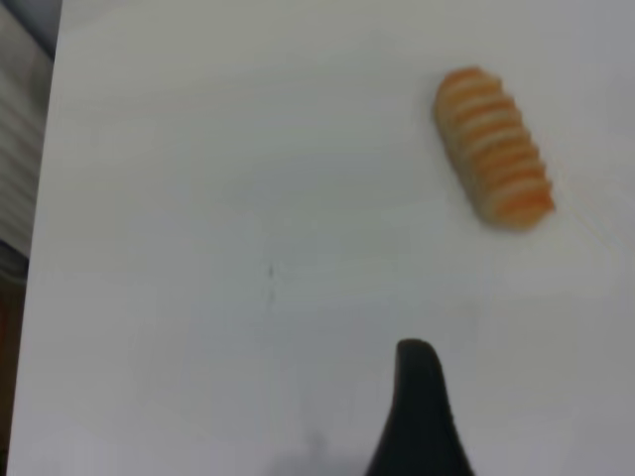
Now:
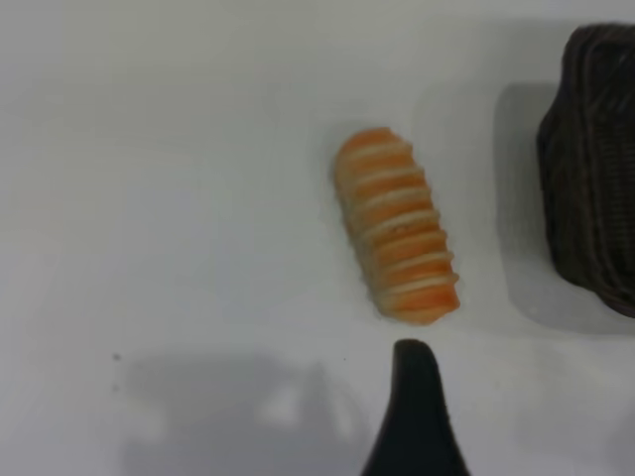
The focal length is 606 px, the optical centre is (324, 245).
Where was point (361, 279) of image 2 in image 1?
[464, 198]
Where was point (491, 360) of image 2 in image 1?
[592, 260]
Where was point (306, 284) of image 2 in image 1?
[415, 205]
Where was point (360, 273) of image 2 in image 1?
[463, 193]
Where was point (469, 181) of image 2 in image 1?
[559, 110]
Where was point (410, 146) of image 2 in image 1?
[499, 80]
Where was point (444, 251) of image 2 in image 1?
[536, 161]
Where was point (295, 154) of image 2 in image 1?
[399, 102]
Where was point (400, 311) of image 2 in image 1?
[500, 214]
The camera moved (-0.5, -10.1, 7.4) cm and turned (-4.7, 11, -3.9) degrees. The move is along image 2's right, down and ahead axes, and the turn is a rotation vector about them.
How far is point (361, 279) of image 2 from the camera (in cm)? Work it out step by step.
Same point in image 1: (464, 198)
Lens distortion: small
Without the rotation = (464, 198) rotated by (4.7, -11, 3.9) degrees = (350, 155)
Disparity in y = 155 - 279 = -124 px
Pixels from centre = 155 - 245 = -90 px
Depth = (focal length * move down - pixels from centre * move ahead) / disparity = (606 * (-10.1) - (-90) * 7.4) / (-124) = (-6120.6 - (-666)) / (-124) = -5454.6 / (-124) = 44.0 cm
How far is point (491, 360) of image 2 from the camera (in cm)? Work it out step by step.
Same point in image 1: (592, 260)
Lens distortion: small
Without the rotation = (592, 260) rotated by (4.7, -11, 3.9) degrees = (463, 224)
Disparity in y = 224 - 360 = -136 px
Pixels from centre = 224 - 245 = -21 px
Depth = (focal length * move down - pixels from centre * move ahead) / disparity = (606 * (-10.1) - (-21) * 7.4) / (-136) = (-6120.6 - (-155.4)) / (-136) = -5965.2 / (-136) = 43.9 cm
